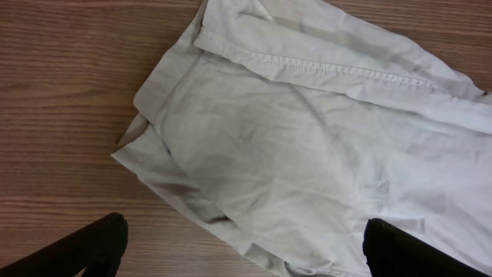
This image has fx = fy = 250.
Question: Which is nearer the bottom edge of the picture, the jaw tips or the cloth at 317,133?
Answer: the jaw tips

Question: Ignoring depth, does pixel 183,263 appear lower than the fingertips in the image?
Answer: yes

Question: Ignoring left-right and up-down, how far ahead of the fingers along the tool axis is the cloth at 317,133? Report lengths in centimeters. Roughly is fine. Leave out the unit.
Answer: 20

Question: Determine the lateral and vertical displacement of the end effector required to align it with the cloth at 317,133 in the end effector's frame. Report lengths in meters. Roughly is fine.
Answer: right: 0.08 and down: 0.05

